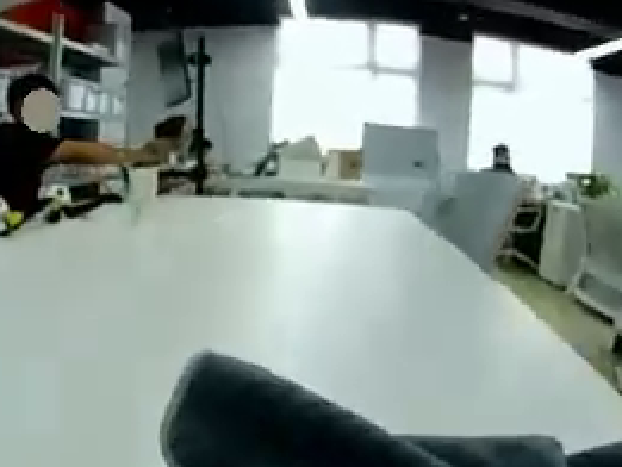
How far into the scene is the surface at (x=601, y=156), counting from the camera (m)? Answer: 5.79 m
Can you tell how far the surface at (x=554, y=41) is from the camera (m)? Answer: 5.49 m
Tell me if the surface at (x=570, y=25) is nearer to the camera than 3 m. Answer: no
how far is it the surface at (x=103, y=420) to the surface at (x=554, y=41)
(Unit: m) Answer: 6.61 m
